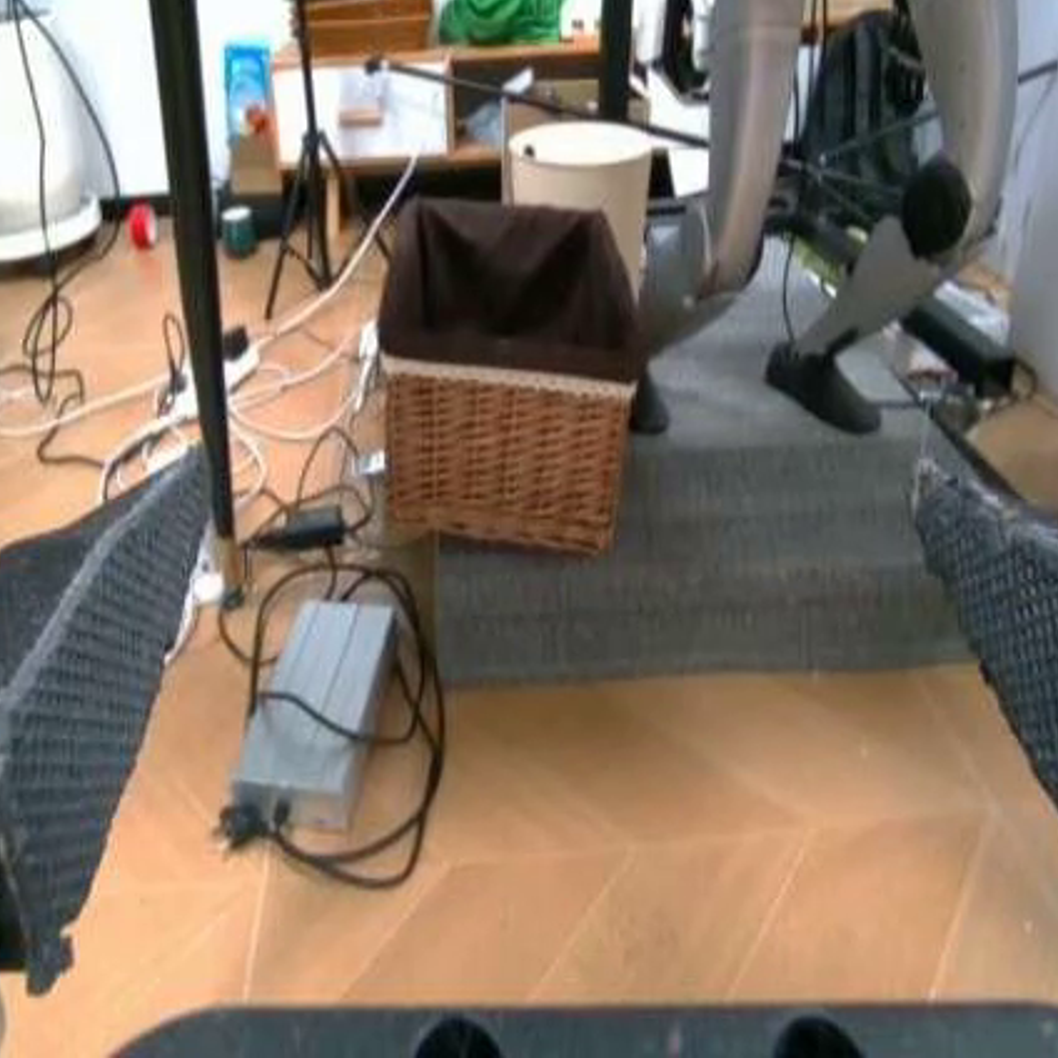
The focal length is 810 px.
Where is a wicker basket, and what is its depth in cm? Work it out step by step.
Pixel: (505, 457)
Edge pixels: (387, 439), (619, 470)
Size in pixels = √((619 − 387)² + (470 − 439)²) = 234 px
True size ≈ 28.6 cm
Distance from the camera = focal length × true size ÷ size in pixels = 810 × 28.6 ÷ 234 = 99.0 cm
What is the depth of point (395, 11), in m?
2.135
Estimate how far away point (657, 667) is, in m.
1.030
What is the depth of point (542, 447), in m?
0.976
